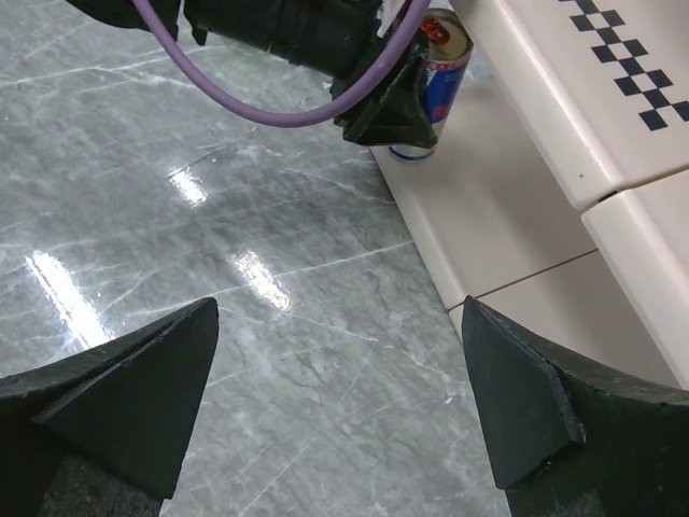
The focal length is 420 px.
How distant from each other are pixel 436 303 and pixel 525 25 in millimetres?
252

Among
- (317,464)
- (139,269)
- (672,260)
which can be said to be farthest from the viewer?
(139,269)

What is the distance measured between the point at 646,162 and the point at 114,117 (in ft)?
1.53

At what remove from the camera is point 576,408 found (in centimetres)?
7.2

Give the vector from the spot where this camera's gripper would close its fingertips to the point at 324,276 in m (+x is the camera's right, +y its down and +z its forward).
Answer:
(-0.022, 0.001, 0.260)

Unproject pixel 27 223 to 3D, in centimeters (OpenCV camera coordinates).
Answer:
(-30.1, -3.0, 38.7)

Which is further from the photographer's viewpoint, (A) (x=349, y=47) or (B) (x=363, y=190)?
(B) (x=363, y=190)

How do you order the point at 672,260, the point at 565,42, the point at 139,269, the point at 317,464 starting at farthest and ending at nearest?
the point at 139,269 > the point at 317,464 > the point at 565,42 > the point at 672,260

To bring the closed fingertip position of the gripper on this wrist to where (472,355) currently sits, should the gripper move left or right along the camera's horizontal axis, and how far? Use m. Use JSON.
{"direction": "right", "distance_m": 0.044}

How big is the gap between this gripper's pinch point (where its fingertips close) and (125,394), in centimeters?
7.4

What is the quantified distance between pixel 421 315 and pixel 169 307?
23.3 centimetres

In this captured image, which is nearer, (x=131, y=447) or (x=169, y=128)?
(x=131, y=447)

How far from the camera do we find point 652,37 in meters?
0.25

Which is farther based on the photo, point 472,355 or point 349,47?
point 349,47

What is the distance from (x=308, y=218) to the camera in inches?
16.83

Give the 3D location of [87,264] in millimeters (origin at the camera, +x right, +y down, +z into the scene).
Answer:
(-241, 7, 382)

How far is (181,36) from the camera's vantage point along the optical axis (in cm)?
48.7

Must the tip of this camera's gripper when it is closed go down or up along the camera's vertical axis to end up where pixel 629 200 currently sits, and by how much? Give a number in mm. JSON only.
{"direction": "up", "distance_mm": 45}

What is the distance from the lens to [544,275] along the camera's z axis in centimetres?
41.4

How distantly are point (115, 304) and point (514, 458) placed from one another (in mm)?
369

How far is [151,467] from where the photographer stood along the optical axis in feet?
0.33

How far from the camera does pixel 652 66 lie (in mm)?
242

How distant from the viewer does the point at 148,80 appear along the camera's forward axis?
0.46m

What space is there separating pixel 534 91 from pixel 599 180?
0.06 m

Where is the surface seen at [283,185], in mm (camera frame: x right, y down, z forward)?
(-71, -73, 437)

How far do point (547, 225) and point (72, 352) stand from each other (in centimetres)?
45.9

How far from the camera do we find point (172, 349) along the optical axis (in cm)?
11.4
